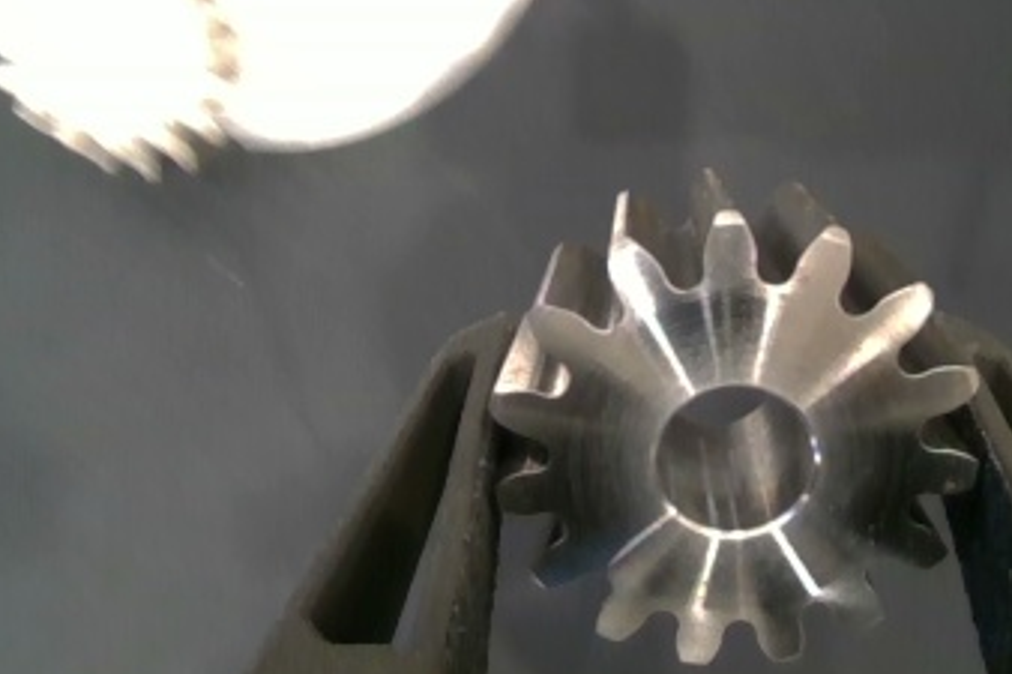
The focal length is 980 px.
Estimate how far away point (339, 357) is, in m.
0.244
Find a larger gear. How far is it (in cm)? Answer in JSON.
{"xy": [800, 462], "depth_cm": 10.1}
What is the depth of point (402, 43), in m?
0.214
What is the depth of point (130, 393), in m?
0.245
